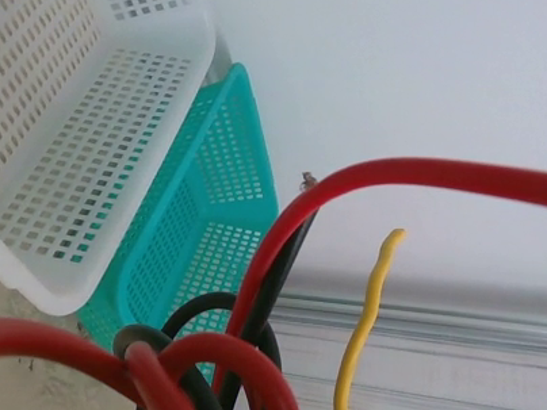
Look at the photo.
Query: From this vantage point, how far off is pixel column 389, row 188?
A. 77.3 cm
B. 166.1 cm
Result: A
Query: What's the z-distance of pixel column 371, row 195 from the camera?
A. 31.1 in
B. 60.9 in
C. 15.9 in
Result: A
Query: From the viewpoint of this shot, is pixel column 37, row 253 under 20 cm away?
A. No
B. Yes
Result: A
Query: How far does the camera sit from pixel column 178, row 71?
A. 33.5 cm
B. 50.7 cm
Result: B
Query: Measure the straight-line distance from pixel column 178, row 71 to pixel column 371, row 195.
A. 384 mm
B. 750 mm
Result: A
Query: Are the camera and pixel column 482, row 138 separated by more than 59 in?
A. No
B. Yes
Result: A
